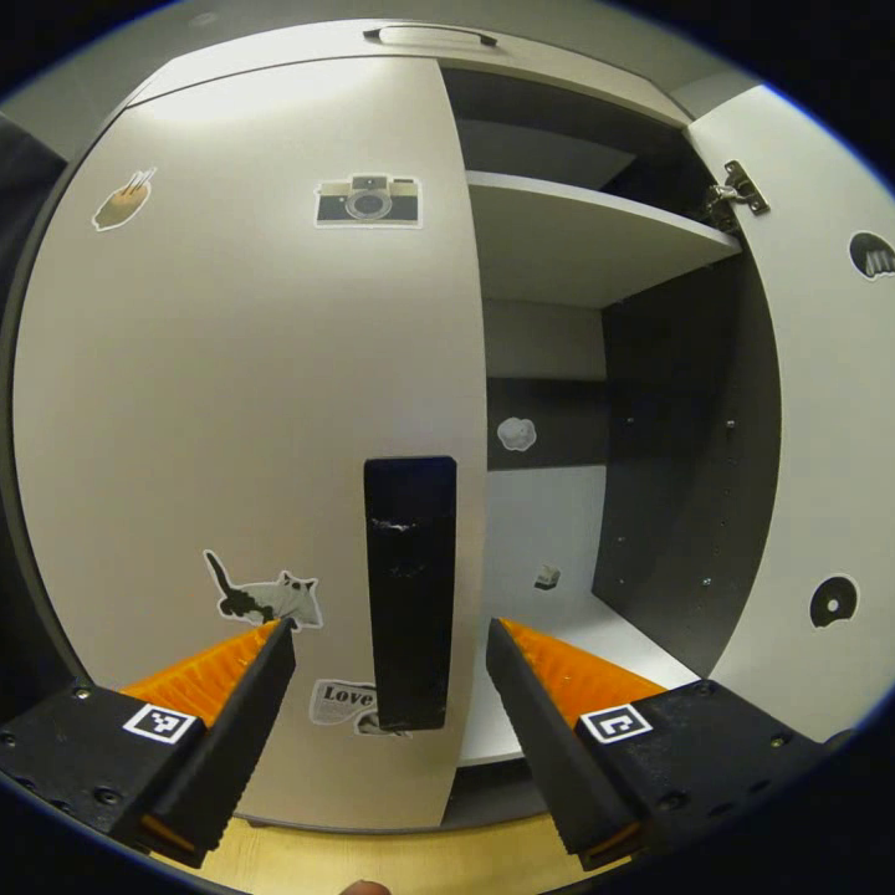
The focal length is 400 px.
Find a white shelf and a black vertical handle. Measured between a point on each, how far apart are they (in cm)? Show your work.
White shelf: at (579, 235), depth ≈ 24.3 cm
Black vertical handle: at (410, 591), depth ≈ 12.6 cm
Gap in the image plane ≈ 28.4 cm
Depth gap = 24.3 - 12.6 = 11.7 cm
Distance = √(gap in the image plane² + depth gap²) = √(28.4² + 11.7²) = 30.7 cm
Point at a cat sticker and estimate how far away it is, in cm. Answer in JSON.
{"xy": [262, 597], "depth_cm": 16.5}
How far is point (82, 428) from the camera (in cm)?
15.4
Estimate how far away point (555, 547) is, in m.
0.482
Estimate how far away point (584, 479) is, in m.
0.472
